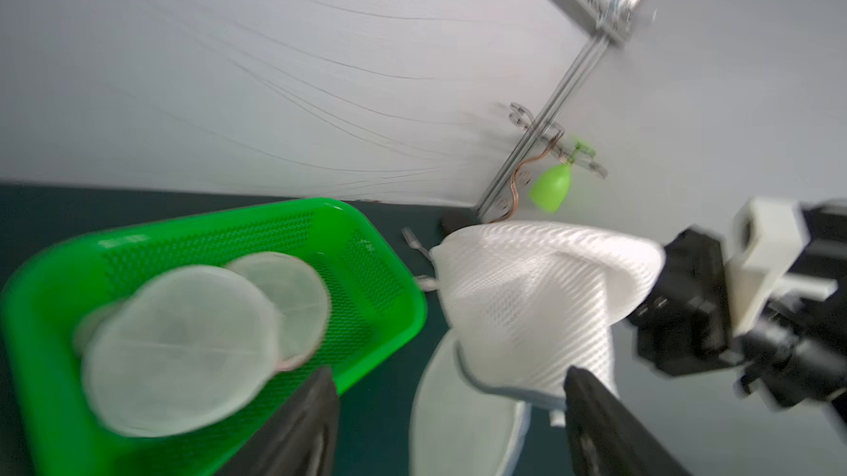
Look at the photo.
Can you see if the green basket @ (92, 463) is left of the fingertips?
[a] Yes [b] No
[a] Yes

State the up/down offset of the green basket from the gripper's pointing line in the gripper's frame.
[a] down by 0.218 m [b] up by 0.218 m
[a] down by 0.218 m

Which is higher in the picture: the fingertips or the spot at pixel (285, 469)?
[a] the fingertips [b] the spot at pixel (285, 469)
[a] the fingertips

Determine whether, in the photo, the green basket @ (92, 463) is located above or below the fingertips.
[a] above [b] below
[b] below

